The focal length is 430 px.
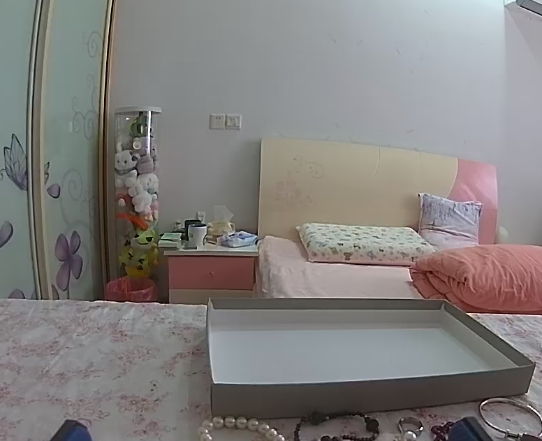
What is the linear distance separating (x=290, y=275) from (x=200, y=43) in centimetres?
143.3

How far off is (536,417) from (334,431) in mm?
207

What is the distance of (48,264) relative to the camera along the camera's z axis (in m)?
1.544

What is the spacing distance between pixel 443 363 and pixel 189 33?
2312mm

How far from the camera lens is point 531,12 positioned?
2.386 metres

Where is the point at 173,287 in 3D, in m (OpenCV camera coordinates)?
(-0.493, 0.330, 2.114)

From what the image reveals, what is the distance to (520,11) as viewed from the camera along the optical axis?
239.2cm

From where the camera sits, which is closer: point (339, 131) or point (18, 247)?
point (18, 247)

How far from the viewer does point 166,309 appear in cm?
55.6

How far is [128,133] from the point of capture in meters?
2.165

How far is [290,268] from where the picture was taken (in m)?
1.870

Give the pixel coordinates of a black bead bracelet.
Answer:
(337, 430)

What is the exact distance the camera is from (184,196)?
2405 millimetres

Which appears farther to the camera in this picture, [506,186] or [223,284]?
[506,186]

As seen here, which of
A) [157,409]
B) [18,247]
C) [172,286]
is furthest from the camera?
[172,286]

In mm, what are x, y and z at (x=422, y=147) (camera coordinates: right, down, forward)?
(912, -473, 2485)

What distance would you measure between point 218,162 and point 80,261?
36.31 inches

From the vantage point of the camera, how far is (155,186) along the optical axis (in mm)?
2223
